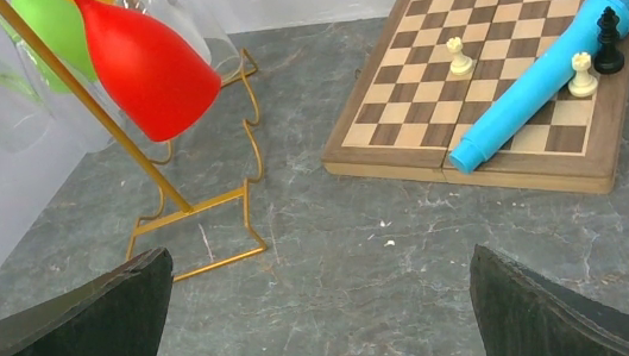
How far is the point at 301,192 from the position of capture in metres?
0.587

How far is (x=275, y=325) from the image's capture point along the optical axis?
19.24 inches

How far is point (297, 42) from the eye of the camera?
79.2cm

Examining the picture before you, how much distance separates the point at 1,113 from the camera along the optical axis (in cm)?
45.2

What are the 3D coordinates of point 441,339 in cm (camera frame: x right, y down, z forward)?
(10.3, 13.1, 40.9)

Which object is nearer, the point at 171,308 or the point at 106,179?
the point at 171,308

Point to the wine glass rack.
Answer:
(131,142)

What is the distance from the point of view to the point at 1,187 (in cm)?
83.2

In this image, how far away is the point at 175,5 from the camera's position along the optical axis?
50.6cm

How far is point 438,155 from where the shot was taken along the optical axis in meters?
0.498

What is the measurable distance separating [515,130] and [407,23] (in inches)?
10.09

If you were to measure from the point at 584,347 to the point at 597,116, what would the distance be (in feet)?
1.398

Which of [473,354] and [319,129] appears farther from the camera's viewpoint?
[319,129]

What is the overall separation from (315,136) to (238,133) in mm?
129

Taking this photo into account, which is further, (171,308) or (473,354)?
(171,308)

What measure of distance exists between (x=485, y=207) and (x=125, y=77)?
328 millimetres

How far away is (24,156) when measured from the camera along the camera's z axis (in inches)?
33.73

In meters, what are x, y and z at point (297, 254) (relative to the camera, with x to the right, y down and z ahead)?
(-0.017, 0.079, 0.532)
